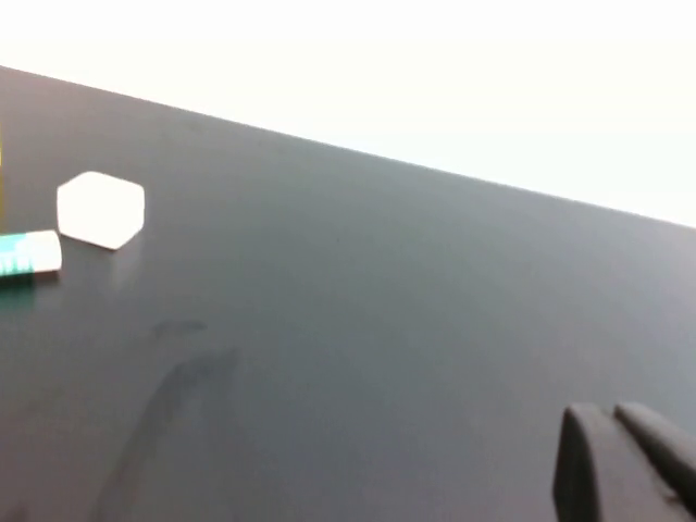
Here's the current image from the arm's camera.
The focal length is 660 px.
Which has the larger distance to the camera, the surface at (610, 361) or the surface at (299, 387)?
It's the surface at (610, 361).
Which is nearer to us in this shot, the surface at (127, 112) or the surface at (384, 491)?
The surface at (384, 491) is nearer the lens.
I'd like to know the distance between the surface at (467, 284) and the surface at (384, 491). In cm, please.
Close to 15.0 cm.
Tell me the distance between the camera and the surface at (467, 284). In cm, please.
35.0 cm or so.
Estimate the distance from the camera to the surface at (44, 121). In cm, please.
Close to 40.9 cm.
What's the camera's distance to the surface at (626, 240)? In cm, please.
Around 43.4 cm.
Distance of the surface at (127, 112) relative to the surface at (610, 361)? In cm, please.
Best guess: 33.6 cm.
